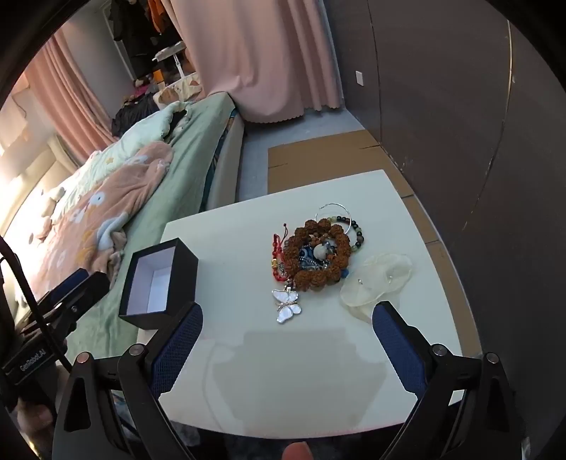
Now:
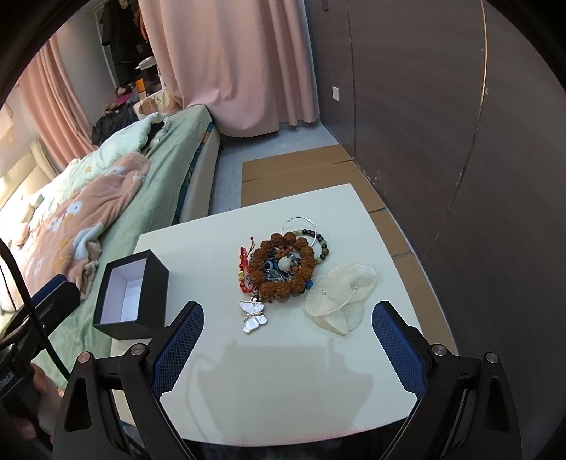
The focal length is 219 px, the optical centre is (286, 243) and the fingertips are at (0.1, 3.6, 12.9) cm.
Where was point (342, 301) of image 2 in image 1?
[379, 291]
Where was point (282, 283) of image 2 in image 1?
[318, 272]
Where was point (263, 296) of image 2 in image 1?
[298, 285]
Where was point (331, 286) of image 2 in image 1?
[367, 276]
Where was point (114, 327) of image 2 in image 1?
[141, 318]
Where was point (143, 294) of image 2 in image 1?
[172, 284]
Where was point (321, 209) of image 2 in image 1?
[355, 195]
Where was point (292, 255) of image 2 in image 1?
[327, 242]
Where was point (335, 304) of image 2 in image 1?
[372, 294]
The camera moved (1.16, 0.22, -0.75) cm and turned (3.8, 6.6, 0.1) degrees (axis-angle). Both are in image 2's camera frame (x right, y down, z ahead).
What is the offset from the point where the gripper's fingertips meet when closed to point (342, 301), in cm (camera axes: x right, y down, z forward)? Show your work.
Match in image 1: (379, 291)
Lens distortion: too large to triangulate
Depth by eye ≈ 21.7 cm
Right of the camera ≈ 5.9 cm
Down from the camera ≈ 6.0 cm
Offset = (right, down, depth) - fingertips = (5.9, 6.0, 21.7) - (0.1, 3.6, 12.9) = (5.8, 2.4, 8.8) cm
Would the fingertips close on that exact spot? no
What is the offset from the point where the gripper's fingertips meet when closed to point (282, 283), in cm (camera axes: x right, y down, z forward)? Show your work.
Match in image 1: (318, 272)
Lens distortion: small
With the camera's turn undone = (318, 272) rotated by (-3.8, -6.6, -0.1) degrees = (293, 287)
Shift in x = 293 - 282 = 11 px
Pixels from centre = 293 - 286 = 7 px
Depth = (focal length × move right - pixels from centre × move ahead) / shift = (219 × 1.16 - 7 × (-0.75)) / 11 = (254.04 - (-5.25)) / 11 = 259.29 / 11 = 23.6 cm
Right of the camera = (x - centre x) × depth / focal length = (282 - 286) × 23.6 / 219 = -0.4 cm
Down from the camera = (y - centre y) × depth / focal length = (283 - 243) × 23.6 / 219 = 4.3 cm
Offset = (right, down, depth) - fingertips = (-0.4, 4.3, 23.6) - (0.1, 3.6, 12.9) = (-0.5, 0.7, 10.7) cm
Would the fingertips close on that exact spot? no
